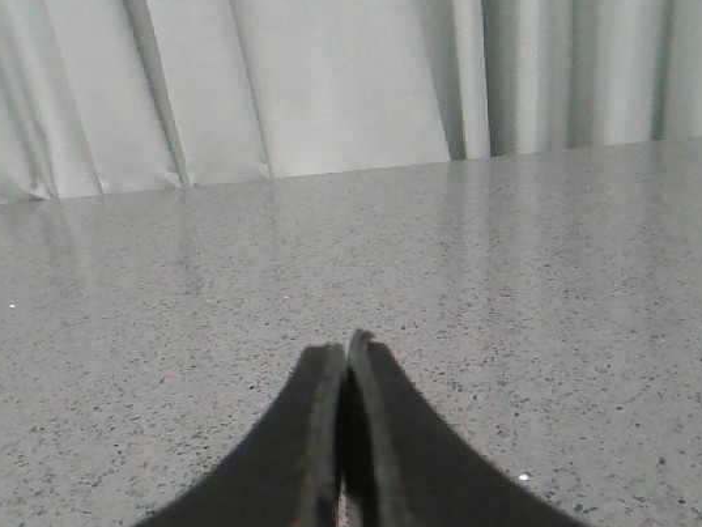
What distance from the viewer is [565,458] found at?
244 millimetres

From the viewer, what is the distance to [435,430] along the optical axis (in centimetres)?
8.7

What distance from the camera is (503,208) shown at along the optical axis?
0.52 m

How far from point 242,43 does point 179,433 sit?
47.9cm

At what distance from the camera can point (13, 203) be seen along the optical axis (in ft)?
2.29

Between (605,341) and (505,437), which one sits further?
(605,341)

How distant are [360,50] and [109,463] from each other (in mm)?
493

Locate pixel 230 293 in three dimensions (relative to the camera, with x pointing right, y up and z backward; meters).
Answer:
(-0.078, -0.019, -0.415)

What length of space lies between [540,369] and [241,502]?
0.25 metres

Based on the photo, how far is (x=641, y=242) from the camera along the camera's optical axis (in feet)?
1.41

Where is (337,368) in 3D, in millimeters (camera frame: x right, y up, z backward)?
(-2, -18, -110)

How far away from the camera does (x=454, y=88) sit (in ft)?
2.22

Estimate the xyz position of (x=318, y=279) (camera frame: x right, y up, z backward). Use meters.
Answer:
(-0.022, -0.010, -0.422)

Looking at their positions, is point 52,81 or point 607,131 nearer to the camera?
point 52,81

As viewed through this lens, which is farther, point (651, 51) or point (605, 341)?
point (651, 51)

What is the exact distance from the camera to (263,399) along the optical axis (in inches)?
11.73

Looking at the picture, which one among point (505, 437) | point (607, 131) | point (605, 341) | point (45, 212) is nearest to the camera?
point (505, 437)

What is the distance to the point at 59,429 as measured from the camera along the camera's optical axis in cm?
29.2

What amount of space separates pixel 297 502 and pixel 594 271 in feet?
1.18

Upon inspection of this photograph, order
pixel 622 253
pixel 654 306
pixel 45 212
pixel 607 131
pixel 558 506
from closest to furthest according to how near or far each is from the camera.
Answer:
pixel 558 506 < pixel 654 306 < pixel 622 253 < pixel 45 212 < pixel 607 131

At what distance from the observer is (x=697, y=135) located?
0.72 m

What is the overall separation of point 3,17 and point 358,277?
1.593ft

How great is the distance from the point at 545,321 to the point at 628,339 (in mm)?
41
